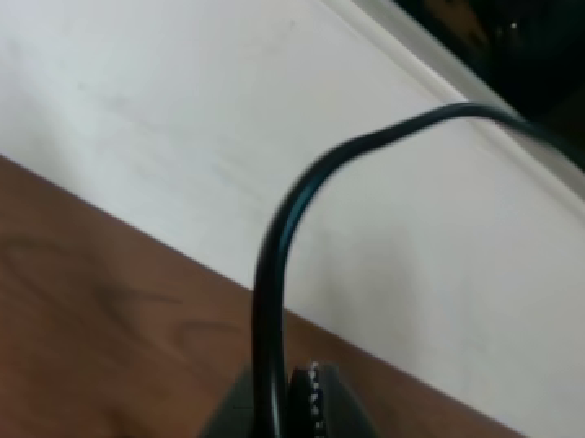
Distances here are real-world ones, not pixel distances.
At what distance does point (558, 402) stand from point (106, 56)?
2.746 ft

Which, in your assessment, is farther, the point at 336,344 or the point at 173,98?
the point at 336,344

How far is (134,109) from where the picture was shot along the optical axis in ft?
1.710

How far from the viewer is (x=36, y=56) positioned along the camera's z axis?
0.487 m

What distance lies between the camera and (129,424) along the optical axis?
0.506 m

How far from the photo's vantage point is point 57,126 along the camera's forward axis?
1.771 ft

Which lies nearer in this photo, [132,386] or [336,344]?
[132,386]

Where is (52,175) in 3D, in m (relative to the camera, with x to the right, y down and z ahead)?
(-0.267, -0.049, 0.587)

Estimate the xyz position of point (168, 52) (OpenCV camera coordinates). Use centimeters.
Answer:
(-11.2, -15.1, 47.6)

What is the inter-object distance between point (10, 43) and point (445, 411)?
30.29 inches

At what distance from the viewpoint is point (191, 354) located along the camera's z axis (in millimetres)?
593

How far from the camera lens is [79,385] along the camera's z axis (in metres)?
0.495

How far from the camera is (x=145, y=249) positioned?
629mm

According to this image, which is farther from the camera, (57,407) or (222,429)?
(57,407)

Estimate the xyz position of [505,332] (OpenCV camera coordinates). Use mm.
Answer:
(295, 158, 734)

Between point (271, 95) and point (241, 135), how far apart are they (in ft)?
0.188

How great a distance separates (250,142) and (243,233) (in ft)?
0.438

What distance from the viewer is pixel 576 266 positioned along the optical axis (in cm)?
63.5

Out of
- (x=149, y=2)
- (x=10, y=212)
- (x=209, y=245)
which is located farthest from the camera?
(x=209, y=245)

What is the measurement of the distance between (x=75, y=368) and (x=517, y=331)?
56.3 centimetres

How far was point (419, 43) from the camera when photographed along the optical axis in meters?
0.470

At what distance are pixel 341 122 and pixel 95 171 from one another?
0.275m

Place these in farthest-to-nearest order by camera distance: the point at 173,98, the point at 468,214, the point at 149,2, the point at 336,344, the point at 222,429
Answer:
the point at 336,344 > the point at 468,214 > the point at 173,98 > the point at 149,2 > the point at 222,429
